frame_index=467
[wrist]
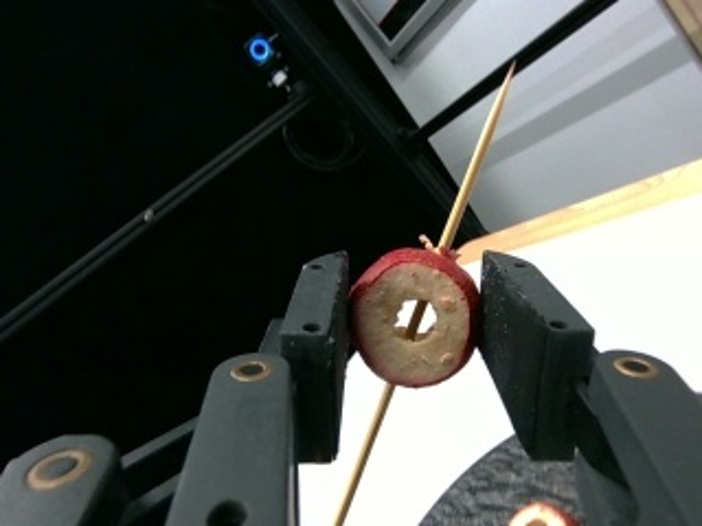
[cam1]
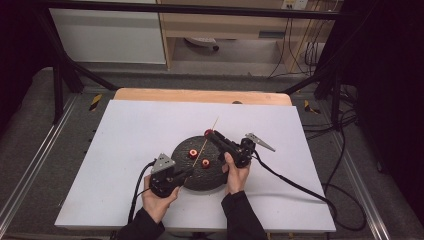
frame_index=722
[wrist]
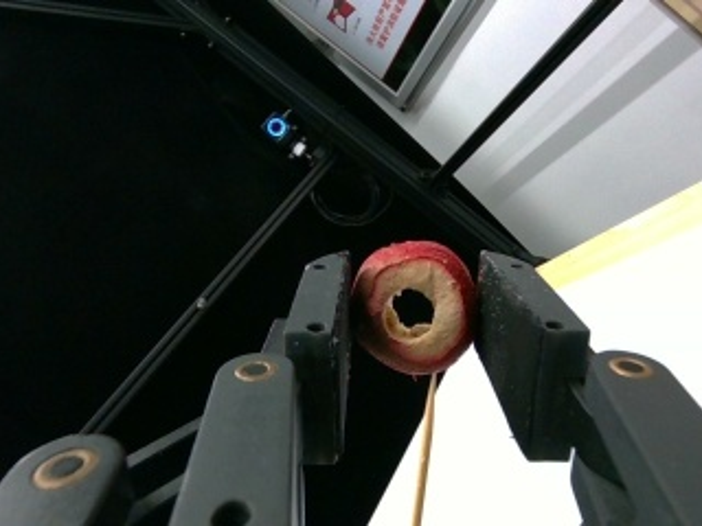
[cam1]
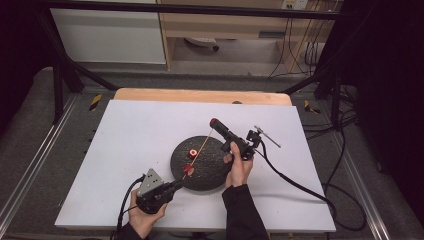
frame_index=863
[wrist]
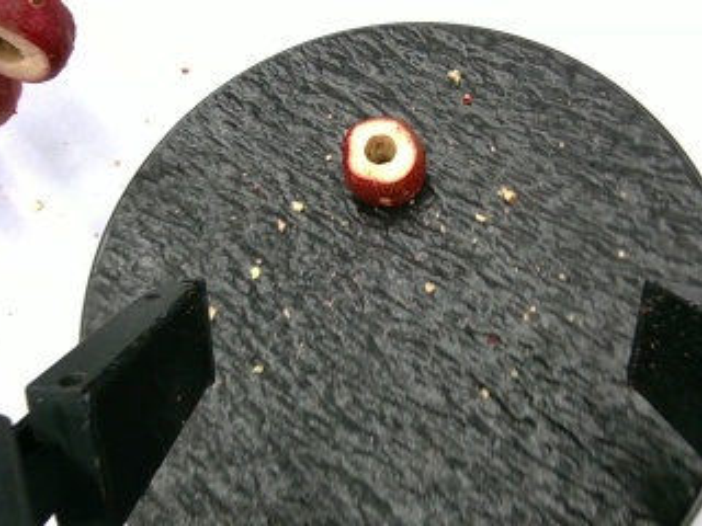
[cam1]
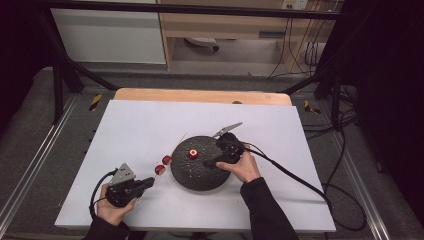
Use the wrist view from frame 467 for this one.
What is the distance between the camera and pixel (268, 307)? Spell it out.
fifty-three inches
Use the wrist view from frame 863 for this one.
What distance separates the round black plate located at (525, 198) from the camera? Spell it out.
six inches
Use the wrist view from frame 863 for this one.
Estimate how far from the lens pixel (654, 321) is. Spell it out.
three inches
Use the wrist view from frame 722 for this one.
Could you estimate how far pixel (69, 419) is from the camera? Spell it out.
forty-four inches
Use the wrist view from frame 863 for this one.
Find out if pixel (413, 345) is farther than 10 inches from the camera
no
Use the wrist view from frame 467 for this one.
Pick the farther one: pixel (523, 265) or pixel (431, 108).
pixel (431, 108)
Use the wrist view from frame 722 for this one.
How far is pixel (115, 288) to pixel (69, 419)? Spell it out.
twelve inches
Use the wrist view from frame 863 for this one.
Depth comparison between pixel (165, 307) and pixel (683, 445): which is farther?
pixel (683, 445)
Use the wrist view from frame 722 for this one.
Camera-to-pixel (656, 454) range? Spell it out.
two inches
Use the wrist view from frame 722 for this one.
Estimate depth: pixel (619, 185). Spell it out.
fifty-eight inches
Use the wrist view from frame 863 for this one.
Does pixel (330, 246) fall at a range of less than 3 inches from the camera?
no
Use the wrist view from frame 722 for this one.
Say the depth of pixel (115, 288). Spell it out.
forty-eight inches
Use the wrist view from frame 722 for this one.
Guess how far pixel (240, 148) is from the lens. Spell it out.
fifty-seven inches
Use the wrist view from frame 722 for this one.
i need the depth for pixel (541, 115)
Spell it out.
fifty-eight inches
